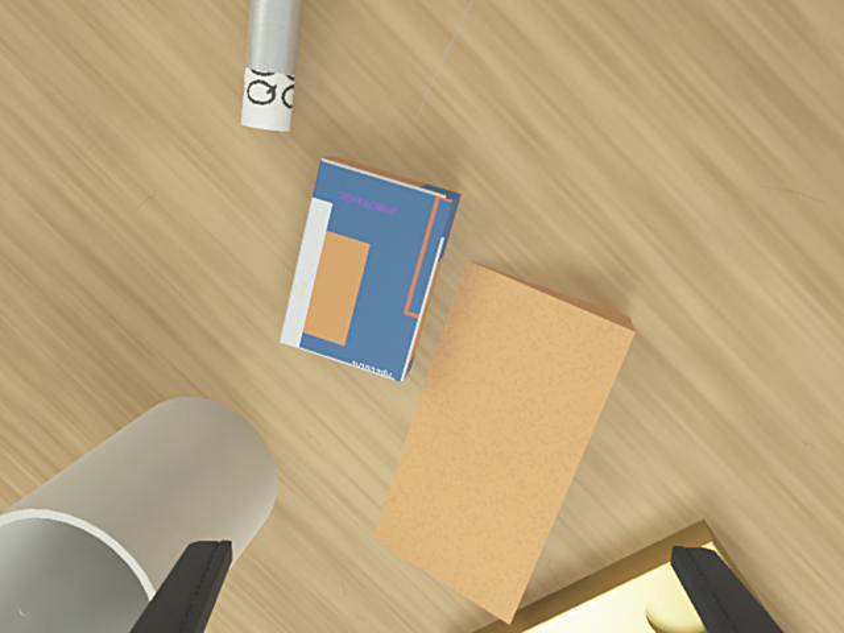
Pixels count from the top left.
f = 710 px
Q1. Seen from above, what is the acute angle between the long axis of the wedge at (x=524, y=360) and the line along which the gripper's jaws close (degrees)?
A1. About 74°

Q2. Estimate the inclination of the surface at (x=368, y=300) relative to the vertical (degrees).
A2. About 90°

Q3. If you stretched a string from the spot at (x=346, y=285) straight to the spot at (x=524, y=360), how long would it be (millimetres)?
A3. About 75 mm

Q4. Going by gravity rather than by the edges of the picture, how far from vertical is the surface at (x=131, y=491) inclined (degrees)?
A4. About 0°

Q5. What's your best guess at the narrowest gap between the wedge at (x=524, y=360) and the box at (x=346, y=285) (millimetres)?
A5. About 7 mm

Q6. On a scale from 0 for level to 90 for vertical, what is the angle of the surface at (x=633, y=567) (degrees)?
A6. About 90°

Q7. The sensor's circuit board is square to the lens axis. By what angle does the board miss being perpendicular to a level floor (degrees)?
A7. About 72°

